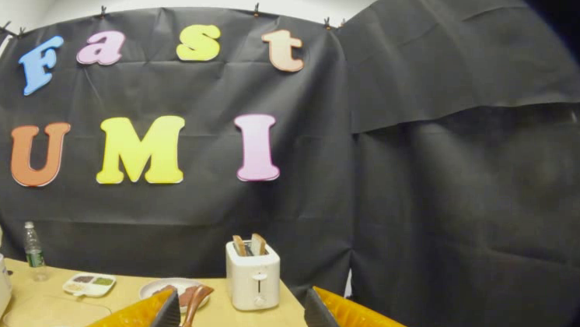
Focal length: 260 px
1. Next: the spot at x=230, y=102 or the spot at x=123, y=244, which is closer to the camera? Answer in a sentence.
The spot at x=123, y=244 is closest.
2. What's the as-the-crow-flies distance from the spot at x=123, y=244 to the spot at x=179, y=255? Tell me briefly.
9.2in or so.
3. What is the depth value of the spot at x=179, y=255? Answer in a sentence.
The depth is 32.2in.
4. Distance of the spot at x=140, y=98 from the lens? Tell me briefly.
Approximately 34.3in.
5. Please report the distance between the lens and the spot at x=63, y=165. Tell me briefly.
Estimated at 26.7in.
6. How far from the camera would you say the spot at x=379, y=161 is? Answer in a sentence.
That's 39.1in.
